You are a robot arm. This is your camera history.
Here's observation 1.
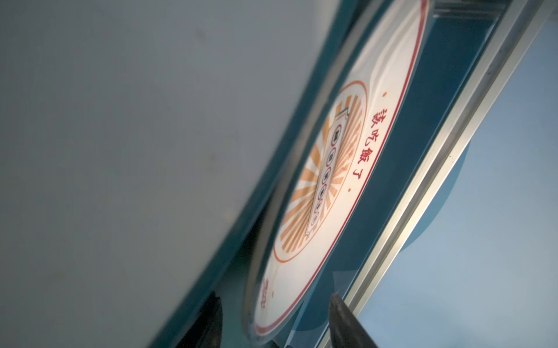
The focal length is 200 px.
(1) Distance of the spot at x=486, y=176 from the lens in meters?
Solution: 0.240 meters from the camera.
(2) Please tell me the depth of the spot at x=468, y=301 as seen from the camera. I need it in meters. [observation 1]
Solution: It's about 0.279 meters away.
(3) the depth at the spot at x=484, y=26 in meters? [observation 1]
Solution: Roughly 0.192 meters from the viewpoint.
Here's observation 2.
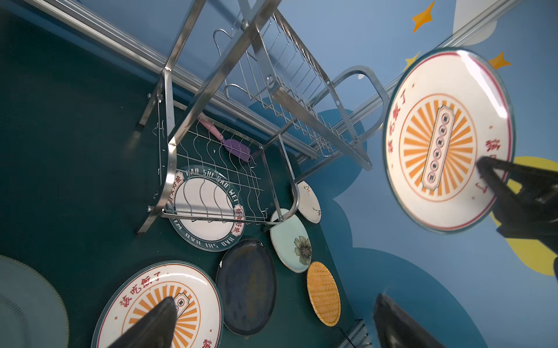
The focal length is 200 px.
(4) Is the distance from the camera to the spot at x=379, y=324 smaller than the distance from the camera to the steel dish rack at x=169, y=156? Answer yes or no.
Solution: yes
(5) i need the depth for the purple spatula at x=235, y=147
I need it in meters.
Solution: It's roughly 0.606 meters from the lens.
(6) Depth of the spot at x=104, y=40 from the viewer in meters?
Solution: The camera is 0.368 meters from the spot at x=104, y=40.
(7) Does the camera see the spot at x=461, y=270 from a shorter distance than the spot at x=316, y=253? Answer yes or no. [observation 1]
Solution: no
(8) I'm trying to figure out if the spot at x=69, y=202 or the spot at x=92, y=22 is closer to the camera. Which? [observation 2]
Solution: the spot at x=69, y=202
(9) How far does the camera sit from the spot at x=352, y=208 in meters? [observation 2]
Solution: 0.850 meters or so.
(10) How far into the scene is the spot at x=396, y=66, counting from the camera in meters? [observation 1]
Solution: About 0.126 meters from the camera.
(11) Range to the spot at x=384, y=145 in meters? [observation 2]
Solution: I'd say 0.190 meters.
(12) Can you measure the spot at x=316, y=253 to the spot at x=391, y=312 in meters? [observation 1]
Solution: Somewhere around 0.232 meters.
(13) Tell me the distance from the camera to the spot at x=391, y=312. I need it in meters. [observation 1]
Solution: Around 0.344 meters.
